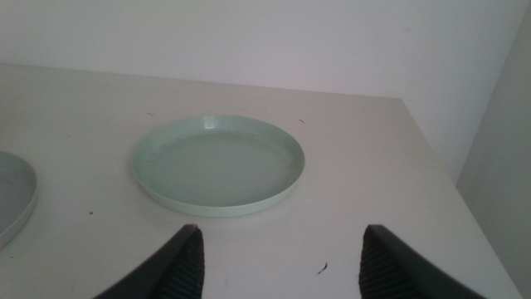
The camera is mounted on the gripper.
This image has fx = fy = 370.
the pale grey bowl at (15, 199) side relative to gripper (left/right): Left
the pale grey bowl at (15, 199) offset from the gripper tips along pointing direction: 21 centimeters
